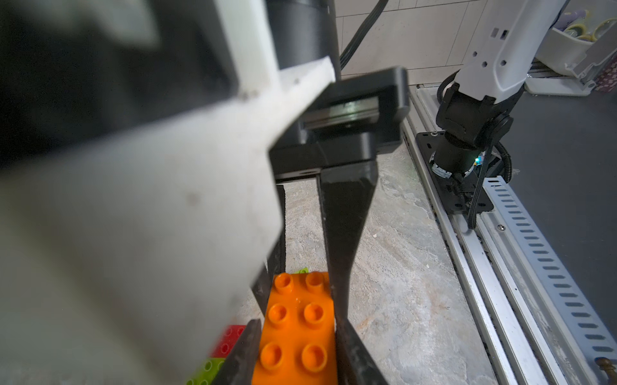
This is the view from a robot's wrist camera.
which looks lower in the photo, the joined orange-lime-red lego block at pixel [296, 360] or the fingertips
In the photo, the joined orange-lime-red lego block at pixel [296, 360] appears lower than the fingertips.
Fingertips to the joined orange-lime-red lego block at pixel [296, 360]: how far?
I'd put it at 1.8 cm.
